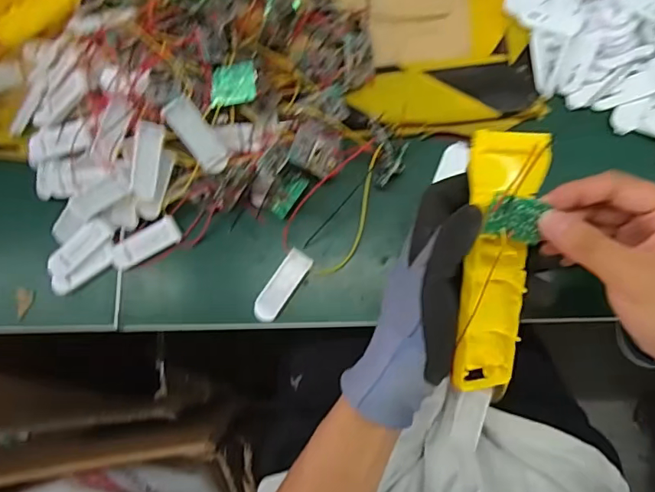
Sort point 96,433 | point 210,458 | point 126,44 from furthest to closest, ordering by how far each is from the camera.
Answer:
1. point 96,433
2. point 210,458
3. point 126,44

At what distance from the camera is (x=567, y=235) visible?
283 mm

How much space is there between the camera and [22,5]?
1.310ft

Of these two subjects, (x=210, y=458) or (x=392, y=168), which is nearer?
(x=392, y=168)

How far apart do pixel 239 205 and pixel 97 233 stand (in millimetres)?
119

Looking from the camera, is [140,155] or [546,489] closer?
[140,155]

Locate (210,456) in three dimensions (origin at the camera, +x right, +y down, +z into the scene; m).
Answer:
(-0.139, 0.248, 0.578)

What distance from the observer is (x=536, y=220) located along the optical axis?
28.9 centimetres

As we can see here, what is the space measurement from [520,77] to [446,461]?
1.036 feet

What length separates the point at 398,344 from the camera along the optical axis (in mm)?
280

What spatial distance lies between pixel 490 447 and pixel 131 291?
1.096 ft

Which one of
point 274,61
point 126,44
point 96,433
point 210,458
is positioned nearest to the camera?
point 126,44

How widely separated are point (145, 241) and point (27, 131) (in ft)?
0.443

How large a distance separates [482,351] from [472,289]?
48mm

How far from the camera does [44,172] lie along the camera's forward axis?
0.398m

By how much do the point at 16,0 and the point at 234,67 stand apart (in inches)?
7.99

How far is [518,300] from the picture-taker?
31.9 cm

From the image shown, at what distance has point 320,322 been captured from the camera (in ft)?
1.295

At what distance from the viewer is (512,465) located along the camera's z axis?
0.412 m

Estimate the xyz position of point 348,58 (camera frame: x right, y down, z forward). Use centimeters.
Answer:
(1.5, -13.8, 36.3)

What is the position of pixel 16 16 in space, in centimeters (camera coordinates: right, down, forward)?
(-25.3, -18.6, 39.6)

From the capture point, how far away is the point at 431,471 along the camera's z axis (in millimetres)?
407

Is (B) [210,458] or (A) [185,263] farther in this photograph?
(B) [210,458]
